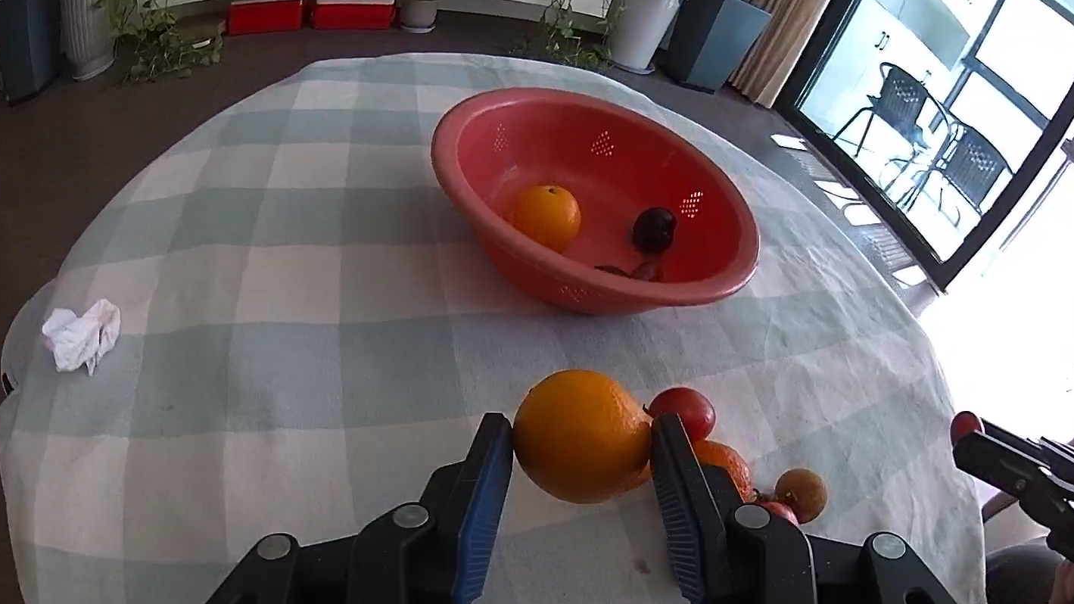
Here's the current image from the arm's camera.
Prompt: the depth at the red bowl?
Response: approx. 29.2 centimetres

Prompt: For my lab report, what is the width of the orange at pixel [579, 426]?
Response: approx. 3.6 centimetres

Prompt: Which is closest to the camera between the orange at pixel [579, 426] and the red tomato-like fruit at pixel [680, 396]?
Response: the orange

